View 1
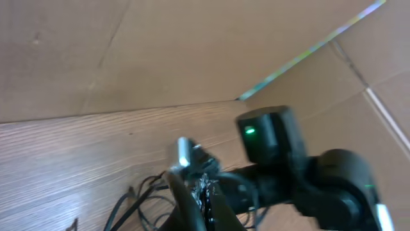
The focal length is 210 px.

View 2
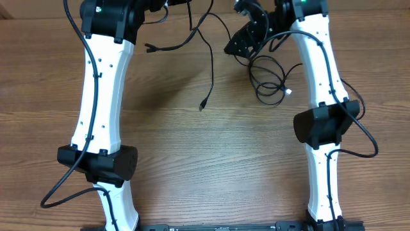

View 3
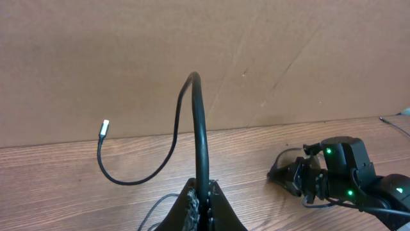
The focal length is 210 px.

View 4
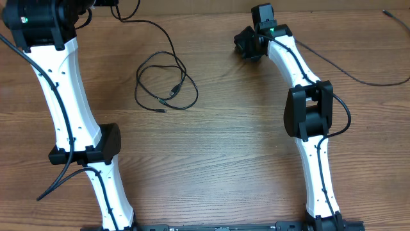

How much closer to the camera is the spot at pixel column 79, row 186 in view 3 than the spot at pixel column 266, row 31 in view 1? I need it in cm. 7.4 centimetres.
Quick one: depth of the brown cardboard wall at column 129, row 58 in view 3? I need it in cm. Approx. 34.3 centimetres.
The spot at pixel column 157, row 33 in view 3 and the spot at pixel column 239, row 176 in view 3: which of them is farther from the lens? The spot at pixel column 239, row 176 in view 3.
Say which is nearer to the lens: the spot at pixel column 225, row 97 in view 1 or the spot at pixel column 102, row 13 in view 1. The spot at pixel column 102, row 13 in view 1.
